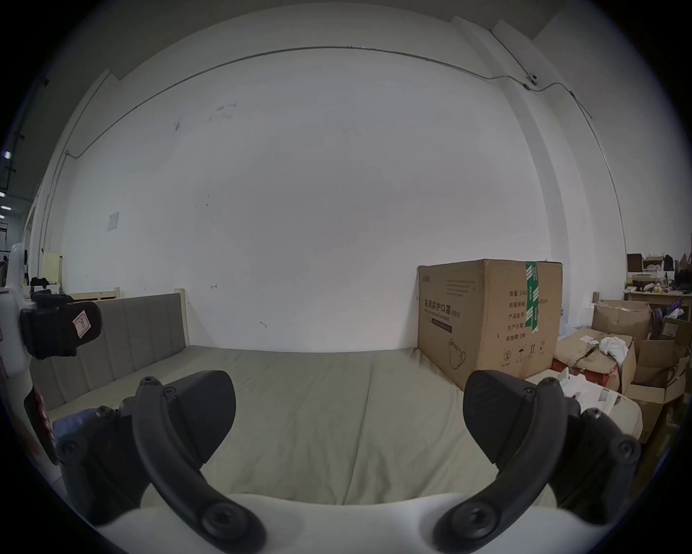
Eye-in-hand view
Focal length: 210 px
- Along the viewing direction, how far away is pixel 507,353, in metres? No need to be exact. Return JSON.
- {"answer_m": 0.58}
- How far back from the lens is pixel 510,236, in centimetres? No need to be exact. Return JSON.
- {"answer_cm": 122}
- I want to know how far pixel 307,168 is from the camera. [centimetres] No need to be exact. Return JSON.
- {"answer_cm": 116}
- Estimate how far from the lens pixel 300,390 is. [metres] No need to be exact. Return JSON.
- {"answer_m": 0.70}
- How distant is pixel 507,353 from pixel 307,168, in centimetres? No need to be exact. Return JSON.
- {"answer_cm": 140}
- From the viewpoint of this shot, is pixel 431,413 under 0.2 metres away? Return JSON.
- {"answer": false}
